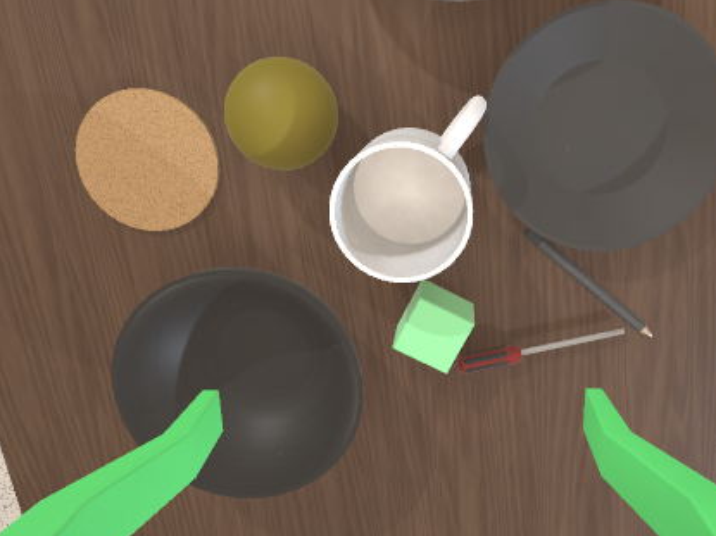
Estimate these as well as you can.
Which of the ball and the coaster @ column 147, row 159 is closer to the fingertips?
[A] the ball
[B] the coaster
A
Is the pencil on the gripper's right or left side?
[A] right
[B] left
A
How far forward, along the gripper's axis, is the screwdriver from the tips of the jaws?
[A] 4.2 inches
[B] 10.9 inches
[C] 6.8 inches
B
If I wanted my jaws lined up with the screwdriver, how far would I slide sideways?
[A] right 2.5 inches
[B] left 2.5 inches
A
How far is the plate @ column 608, row 124 laterally from where the fingertips are?
[A] right 4.6 inches
[B] left 4.6 inches
A
what's the side-to-side gap from the fingers to the cube @ column 433, row 326
right 0.2 inches
